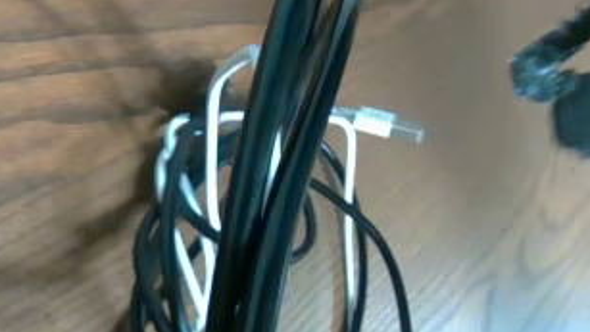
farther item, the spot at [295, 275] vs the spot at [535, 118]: the spot at [535, 118]
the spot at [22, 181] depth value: 17.9 centimetres
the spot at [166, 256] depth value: 18.7 centimetres
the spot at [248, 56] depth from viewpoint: 27.3 centimetres
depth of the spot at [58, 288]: 18.1 centimetres
